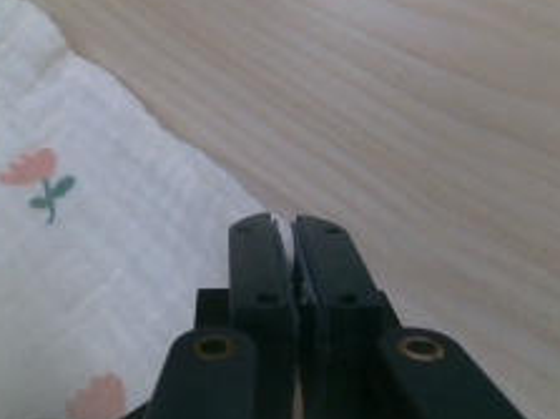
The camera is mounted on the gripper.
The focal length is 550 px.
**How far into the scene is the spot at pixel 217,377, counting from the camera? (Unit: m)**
I'd estimate 0.063 metres.

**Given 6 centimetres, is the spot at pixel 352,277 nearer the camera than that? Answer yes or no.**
no

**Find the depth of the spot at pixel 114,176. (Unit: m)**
Roughly 0.152 metres from the viewpoint.

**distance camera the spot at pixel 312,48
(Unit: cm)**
Roughly 17.3 centimetres from the viewpoint.

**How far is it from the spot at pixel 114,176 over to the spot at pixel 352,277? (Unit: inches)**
About 3.6 inches, straight-line.

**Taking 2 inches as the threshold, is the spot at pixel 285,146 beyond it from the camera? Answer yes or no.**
yes

